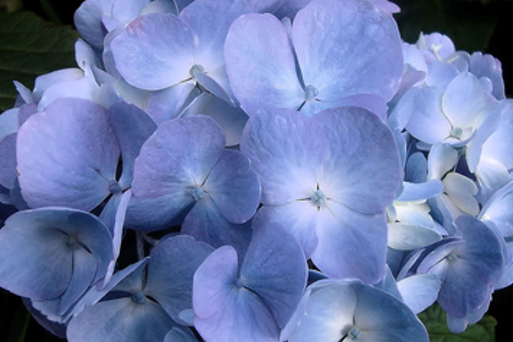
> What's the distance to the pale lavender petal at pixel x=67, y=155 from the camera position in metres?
0.223m
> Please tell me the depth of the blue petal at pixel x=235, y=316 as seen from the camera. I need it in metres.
0.217m
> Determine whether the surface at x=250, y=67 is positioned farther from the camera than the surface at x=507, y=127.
no
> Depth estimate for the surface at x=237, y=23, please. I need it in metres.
0.231m
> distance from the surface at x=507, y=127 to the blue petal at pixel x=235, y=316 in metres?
0.104m
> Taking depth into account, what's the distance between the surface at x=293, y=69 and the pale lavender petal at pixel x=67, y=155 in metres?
0.062m
